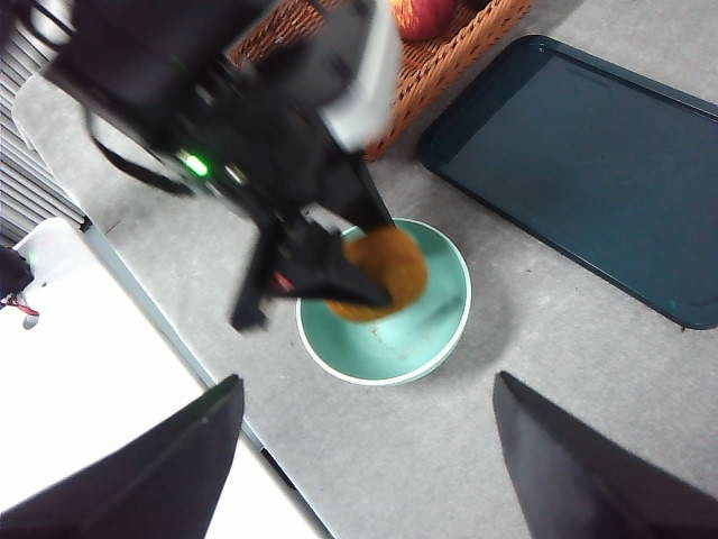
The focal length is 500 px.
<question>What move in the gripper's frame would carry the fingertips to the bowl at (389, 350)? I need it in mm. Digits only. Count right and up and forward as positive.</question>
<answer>(16, -122, 224)</answer>
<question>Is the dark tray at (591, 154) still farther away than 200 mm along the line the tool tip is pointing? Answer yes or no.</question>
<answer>Yes</answer>
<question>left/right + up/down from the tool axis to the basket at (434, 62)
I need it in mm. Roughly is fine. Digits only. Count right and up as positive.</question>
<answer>(53, 78)</answer>
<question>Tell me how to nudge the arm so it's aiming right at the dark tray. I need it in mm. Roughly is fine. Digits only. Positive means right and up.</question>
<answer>(174, 11)</answer>
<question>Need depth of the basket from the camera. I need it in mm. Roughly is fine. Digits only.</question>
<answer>402</answer>
